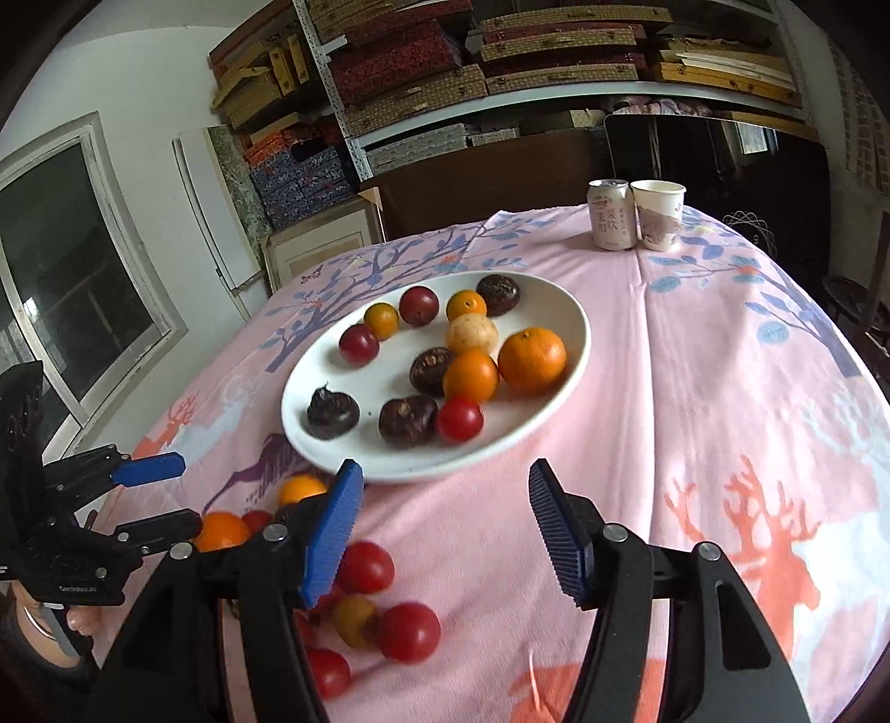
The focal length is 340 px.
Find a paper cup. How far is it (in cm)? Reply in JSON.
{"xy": [659, 199], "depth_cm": 30.7}
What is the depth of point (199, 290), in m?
1.150
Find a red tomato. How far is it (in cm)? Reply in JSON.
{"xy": [409, 628], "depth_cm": 11.9}
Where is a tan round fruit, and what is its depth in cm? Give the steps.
Pixel: (468, 332)
Edge pixels: (446, 333), (497, 333)
Apparent size = 497 − 446 = 51 px
True size ≈ 4.1 cm
Distance = focal length × true size ÷ apparent size = 340 × 4.1 ÷ 51 = 27.3 cm
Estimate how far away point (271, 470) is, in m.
0.256
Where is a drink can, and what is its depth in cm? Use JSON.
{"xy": [610, 199], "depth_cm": 34.8}
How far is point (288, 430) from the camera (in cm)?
23.1
